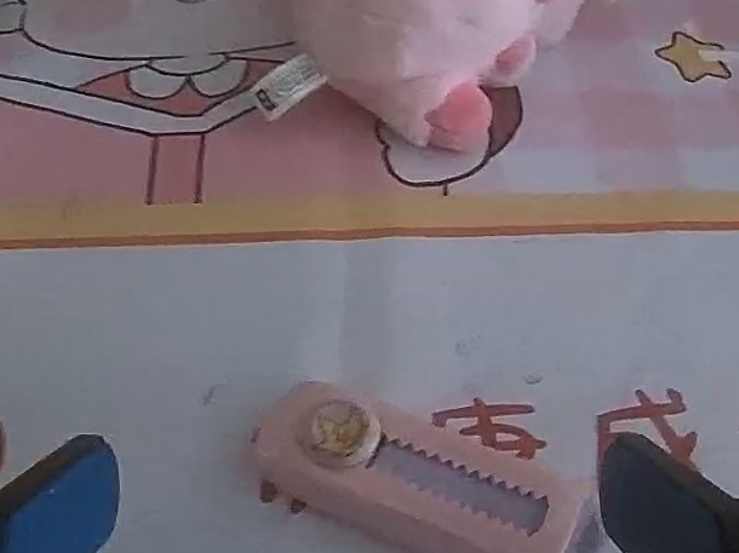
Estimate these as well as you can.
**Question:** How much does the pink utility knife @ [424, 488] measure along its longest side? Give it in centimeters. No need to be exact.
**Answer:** around 8 cm

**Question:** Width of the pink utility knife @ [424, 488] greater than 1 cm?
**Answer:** Yes

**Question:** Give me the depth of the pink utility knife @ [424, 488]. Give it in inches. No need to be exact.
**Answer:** Approximately 7 in.

